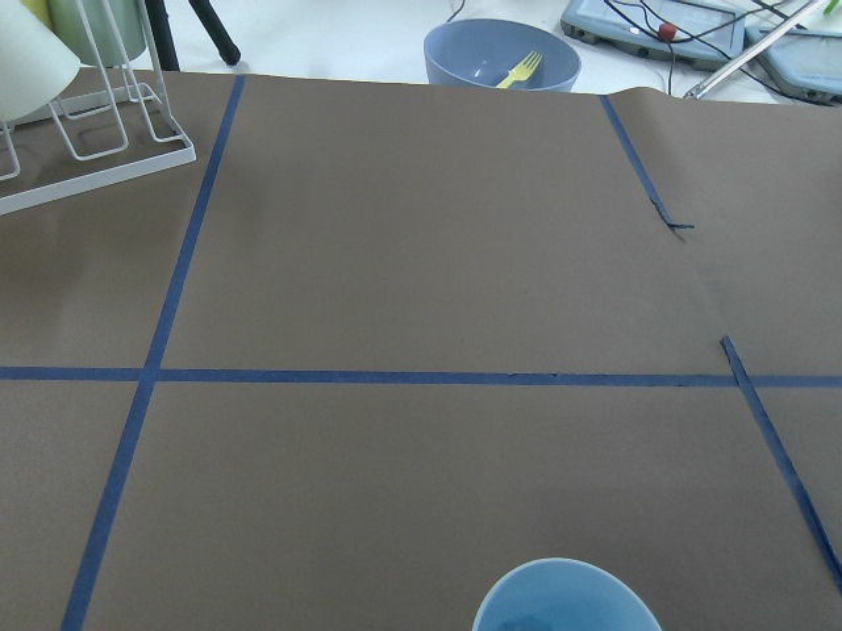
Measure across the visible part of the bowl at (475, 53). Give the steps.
Physical size ≈ 19.7 cm
Edges: (423, 49), (580, 59)
Size in pixels = √((580 − 423)² + (59 − 49)²) = 157 px
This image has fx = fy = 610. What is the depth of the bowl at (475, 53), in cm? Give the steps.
Depth = focal length × physical size ÷ size in pixels = 610 × 19.7 ÷ 157 = 76.5 cm
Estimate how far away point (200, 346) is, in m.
0.41
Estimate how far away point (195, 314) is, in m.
0.43
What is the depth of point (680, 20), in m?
1.04
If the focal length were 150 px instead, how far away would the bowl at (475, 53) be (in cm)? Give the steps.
Depth = focal length × physical size ÷ size in pixels = 150 × 19.7 ÷ 157 = 18.8 cm
